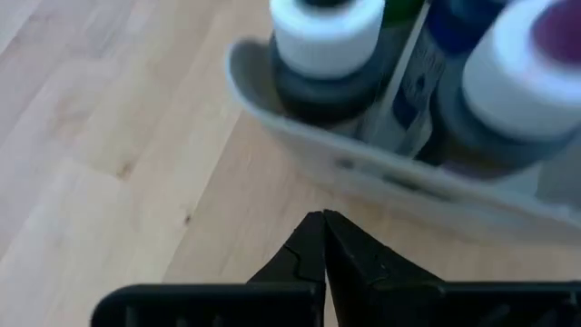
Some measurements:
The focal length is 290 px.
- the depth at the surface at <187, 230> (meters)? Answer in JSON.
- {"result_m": 0.159}
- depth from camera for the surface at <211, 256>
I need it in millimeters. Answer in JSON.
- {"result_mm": 153}
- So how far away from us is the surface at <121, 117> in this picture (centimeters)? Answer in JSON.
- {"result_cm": 18.5}
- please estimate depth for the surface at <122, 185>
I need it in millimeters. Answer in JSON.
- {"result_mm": 171}
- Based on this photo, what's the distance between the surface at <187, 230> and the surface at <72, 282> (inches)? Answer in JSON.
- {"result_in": 2.7}
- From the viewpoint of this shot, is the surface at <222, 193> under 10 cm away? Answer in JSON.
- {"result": false}
